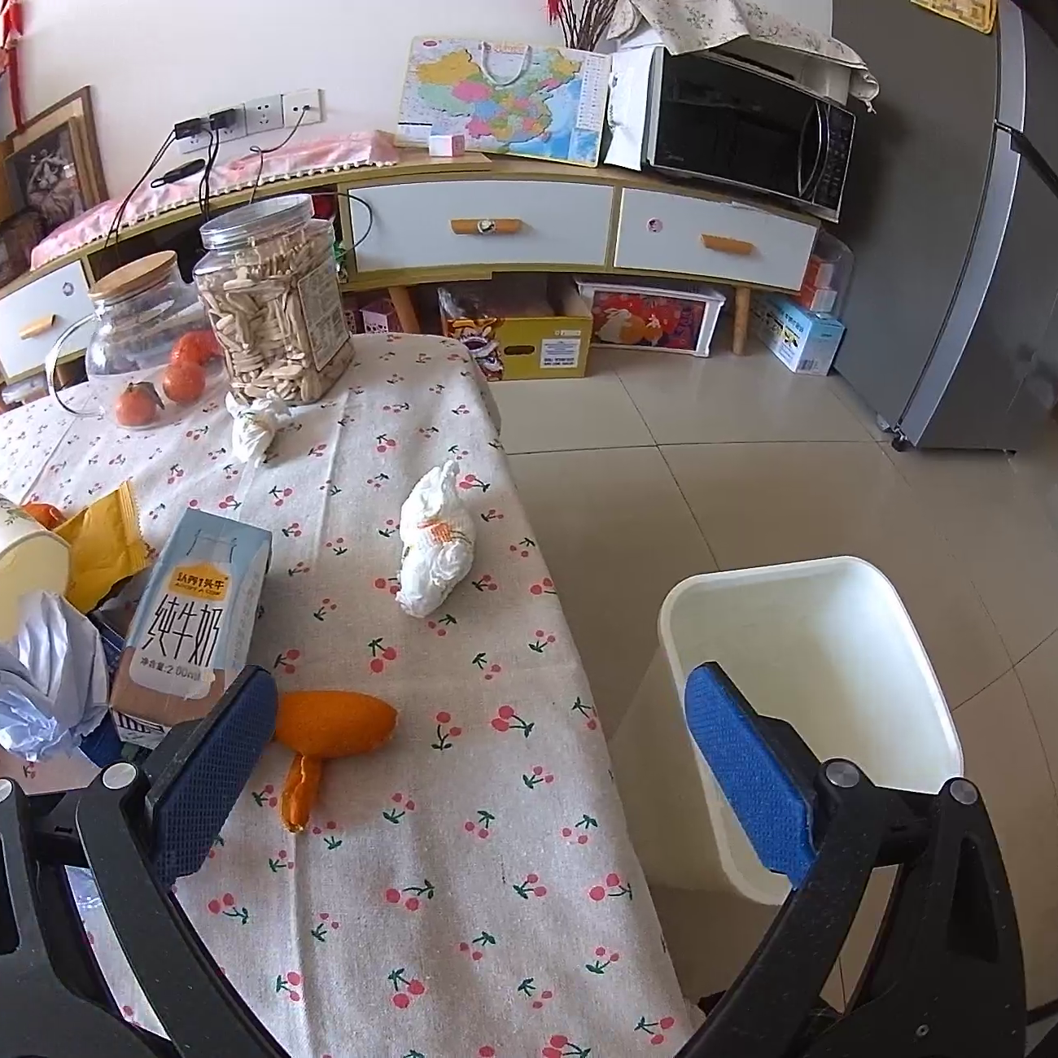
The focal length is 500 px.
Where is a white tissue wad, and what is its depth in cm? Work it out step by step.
Pixel: (436, 545)
Opposite edges: (400, 537), (474, 540)
Size in pixels = √((474 - 400)² + (540 - 537)²) = 74 px
Physical size ≈ 3.8 cm
Depth = focal length · physical size / size in pixels = 500 · 3.8 / 74 = 25.7 cm
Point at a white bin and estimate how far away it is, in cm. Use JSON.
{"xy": [808, 710], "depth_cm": 39.5}
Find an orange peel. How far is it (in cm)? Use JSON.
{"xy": [332, 723], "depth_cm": 18.2}
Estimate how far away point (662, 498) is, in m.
0.74
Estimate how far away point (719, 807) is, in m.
0.22
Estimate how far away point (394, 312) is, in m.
0.93
